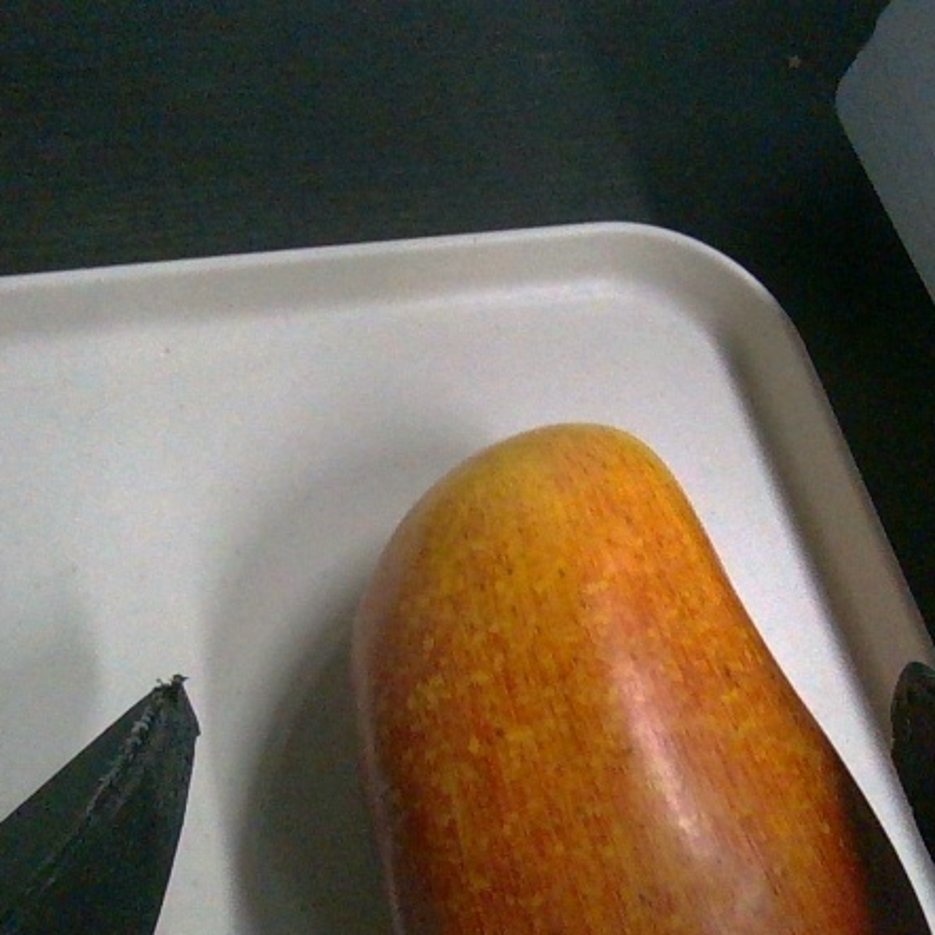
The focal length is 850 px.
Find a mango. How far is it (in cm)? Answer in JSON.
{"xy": [633, 741], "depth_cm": 8.4}
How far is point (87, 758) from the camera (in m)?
0.08
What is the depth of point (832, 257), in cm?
19.1
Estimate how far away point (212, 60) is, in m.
0.19
